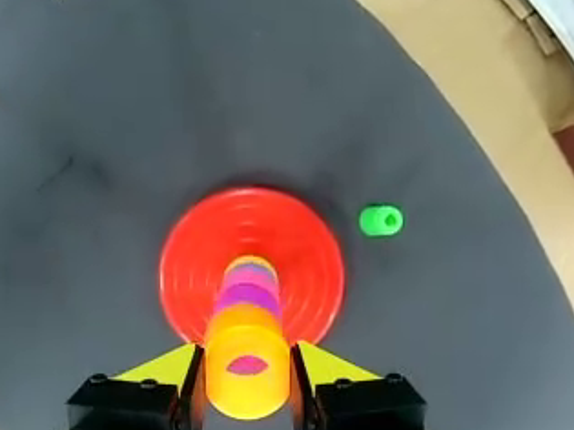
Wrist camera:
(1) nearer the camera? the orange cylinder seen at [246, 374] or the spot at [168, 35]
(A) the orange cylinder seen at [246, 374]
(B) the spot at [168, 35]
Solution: (A)
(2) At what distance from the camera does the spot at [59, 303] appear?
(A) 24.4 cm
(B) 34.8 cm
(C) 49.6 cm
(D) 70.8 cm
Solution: (B)
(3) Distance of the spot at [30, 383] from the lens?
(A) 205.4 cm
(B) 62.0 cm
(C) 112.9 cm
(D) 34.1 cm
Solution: (D)
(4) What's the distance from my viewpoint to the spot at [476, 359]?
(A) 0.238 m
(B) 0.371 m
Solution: (B)
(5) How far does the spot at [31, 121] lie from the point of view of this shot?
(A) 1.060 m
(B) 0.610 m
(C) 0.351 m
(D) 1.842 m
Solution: (C)
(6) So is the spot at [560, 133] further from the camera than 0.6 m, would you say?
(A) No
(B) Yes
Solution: (B)
